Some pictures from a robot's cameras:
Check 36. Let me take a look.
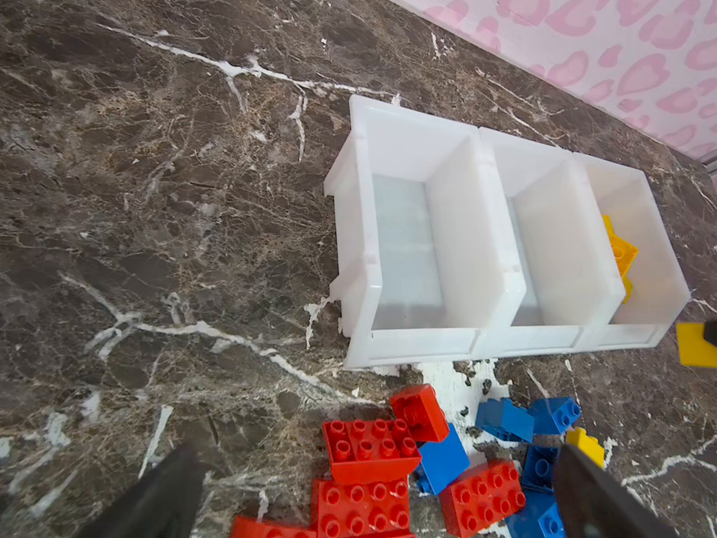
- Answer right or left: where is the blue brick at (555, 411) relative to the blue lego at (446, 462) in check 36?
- Right
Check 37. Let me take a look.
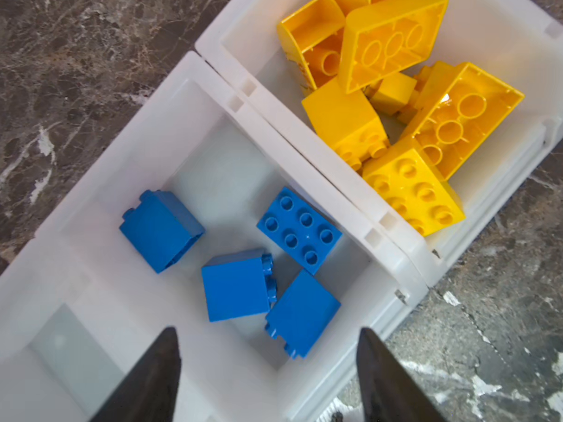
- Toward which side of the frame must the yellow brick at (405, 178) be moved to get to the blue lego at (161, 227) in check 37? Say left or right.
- Left
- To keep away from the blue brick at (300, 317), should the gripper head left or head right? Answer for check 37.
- Left
